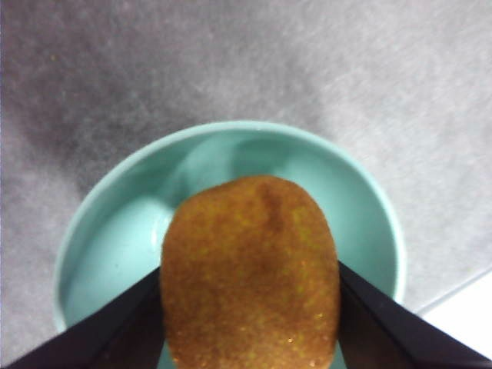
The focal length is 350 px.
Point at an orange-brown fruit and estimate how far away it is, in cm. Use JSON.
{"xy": [250, 272], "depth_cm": 9.5}
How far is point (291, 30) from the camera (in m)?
0.158
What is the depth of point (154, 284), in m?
0.102
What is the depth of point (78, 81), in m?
0.148
